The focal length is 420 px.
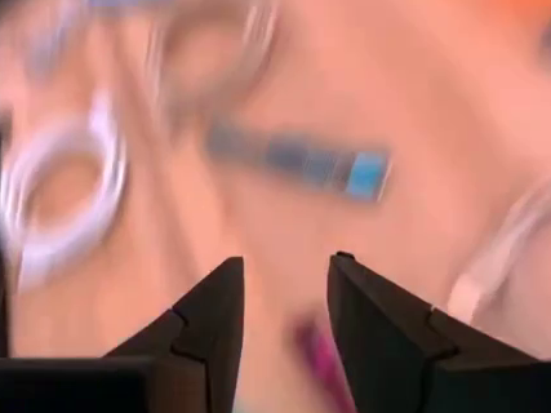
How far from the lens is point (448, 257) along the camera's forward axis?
26.8 centimetres

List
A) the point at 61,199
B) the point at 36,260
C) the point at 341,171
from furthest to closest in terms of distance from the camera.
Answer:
1. the point at 61,199
2. the point at 36,260
3. the point at 341,171

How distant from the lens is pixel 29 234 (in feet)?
1.23

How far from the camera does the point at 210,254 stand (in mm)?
319

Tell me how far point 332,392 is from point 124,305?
0.571 feet

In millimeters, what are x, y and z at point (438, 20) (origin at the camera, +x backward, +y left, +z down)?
(-331, -125, -145)

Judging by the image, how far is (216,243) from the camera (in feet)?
1.05

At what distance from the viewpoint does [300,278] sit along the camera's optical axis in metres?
0.29

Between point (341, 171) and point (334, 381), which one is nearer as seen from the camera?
point (334, 381)

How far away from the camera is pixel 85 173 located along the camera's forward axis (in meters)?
0.39

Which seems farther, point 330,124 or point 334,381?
point 330,124

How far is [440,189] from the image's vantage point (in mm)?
285

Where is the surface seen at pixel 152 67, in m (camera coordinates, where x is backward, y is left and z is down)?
(-0.412, 0.124, -0.140)

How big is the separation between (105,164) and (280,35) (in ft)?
0.65

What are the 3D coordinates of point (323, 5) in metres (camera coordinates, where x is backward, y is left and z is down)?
(-0.373, -0.042, -0.179)

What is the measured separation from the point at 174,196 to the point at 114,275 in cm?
8.2

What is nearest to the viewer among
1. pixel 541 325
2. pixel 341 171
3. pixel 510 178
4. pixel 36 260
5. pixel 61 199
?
pixel 541 325

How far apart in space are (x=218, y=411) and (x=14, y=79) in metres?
0.56

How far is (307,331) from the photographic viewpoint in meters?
0.27

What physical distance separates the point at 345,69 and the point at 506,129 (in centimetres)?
12.7

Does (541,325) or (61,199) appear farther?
(61,199)

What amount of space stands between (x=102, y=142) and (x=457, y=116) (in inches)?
11.75

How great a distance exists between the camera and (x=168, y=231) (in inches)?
13.32
